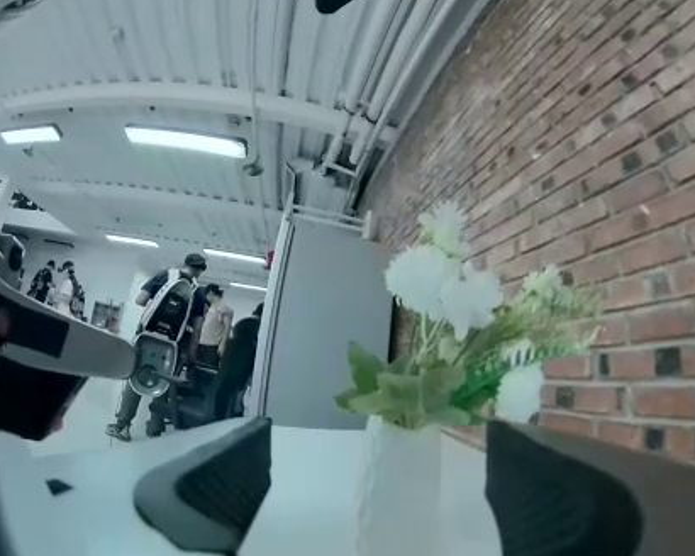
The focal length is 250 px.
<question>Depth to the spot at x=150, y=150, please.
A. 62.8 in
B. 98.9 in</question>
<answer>B.</answer>
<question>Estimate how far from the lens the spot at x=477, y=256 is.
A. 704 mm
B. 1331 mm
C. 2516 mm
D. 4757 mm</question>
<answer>A.</answer>
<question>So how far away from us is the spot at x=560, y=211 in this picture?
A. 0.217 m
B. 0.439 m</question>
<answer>B.</answer>
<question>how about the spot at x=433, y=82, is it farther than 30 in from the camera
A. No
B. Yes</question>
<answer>B.</answer>
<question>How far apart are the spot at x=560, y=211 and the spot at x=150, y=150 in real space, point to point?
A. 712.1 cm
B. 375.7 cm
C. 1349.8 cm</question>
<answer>B.</answer>
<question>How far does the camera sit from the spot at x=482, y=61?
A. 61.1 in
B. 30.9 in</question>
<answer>B.</answer>
